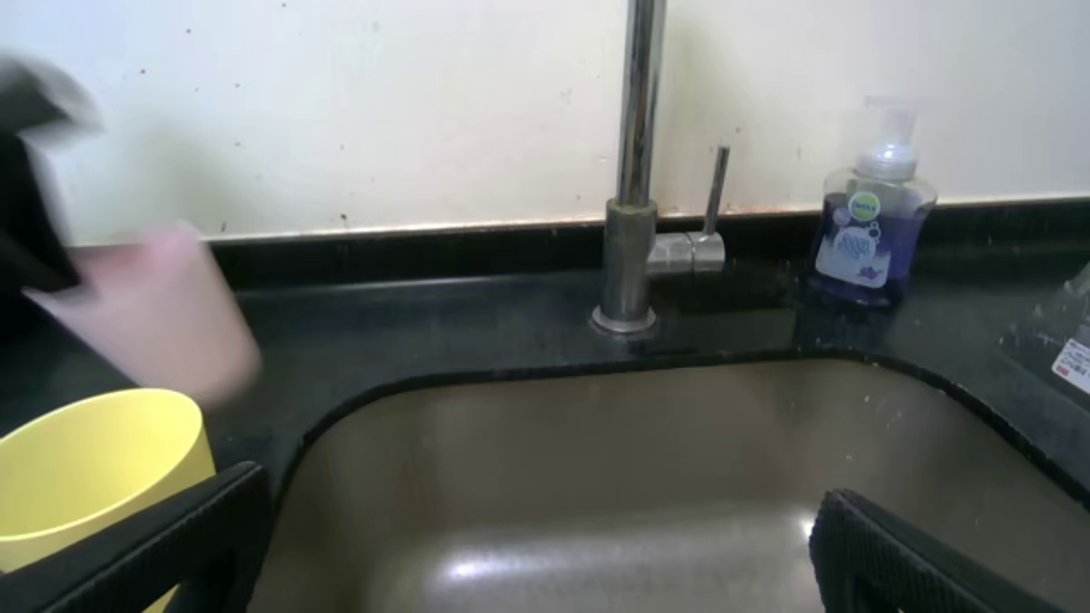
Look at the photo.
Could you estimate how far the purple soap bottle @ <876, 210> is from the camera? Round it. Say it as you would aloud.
eighteen inches
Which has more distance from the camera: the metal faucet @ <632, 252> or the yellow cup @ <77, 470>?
the metal faucet
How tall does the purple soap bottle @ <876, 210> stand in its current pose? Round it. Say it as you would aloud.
five inches
